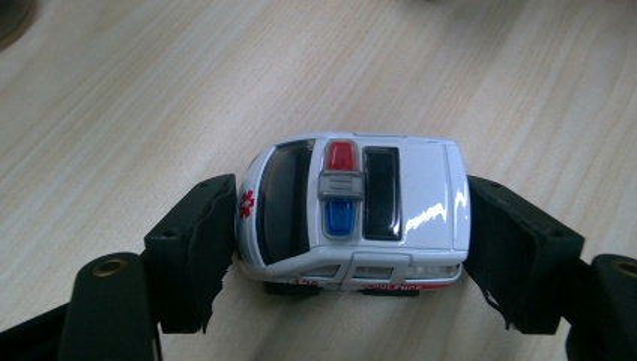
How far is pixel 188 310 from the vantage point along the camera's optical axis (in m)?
0.066

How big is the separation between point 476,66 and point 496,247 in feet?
0.274

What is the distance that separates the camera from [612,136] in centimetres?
11.7

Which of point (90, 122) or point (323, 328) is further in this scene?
point (90, 122)

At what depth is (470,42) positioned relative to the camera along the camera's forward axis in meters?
0.132

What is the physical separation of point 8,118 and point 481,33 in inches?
7.44

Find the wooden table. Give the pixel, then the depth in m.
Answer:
(135,91), 0.127 m

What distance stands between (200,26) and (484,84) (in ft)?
0.387

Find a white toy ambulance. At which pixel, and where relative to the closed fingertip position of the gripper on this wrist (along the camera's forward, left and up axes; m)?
[352, 209], offset (-0.041, 0.002, 0.001)

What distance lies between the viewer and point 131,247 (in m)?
0.107

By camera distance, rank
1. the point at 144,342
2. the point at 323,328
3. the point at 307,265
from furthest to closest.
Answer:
the point at 323,328 → the point at 307,265 → the point at 144,342

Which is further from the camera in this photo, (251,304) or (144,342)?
(251,304)

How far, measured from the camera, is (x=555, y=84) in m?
0.125

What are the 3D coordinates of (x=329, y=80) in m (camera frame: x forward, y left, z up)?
(0.127, -0.004, 0.039)

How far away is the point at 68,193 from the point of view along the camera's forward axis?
0.372ft

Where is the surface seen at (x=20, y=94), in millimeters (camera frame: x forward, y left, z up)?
(127, 117, 34)

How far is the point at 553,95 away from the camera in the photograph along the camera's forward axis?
0.123 metres

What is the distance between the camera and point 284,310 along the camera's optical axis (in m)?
0.100

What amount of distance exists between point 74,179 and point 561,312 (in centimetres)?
14.7
